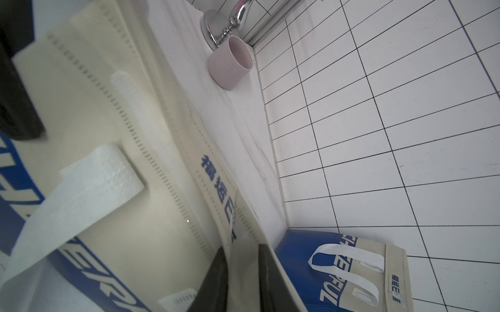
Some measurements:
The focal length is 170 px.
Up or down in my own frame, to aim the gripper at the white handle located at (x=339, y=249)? Move the gripper down.
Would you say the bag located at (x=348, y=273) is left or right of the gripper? Right, as far as I can tell.
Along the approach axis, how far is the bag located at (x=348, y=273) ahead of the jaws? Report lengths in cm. About 13.8 cm, forward only.
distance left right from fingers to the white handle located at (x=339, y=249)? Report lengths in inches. That's 8.1 in to the right.
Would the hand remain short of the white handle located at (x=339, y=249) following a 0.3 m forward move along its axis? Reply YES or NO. NO.
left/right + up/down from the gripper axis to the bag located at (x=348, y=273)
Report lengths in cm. You'd move 19.4 cm to the right and 24.1 cm down.
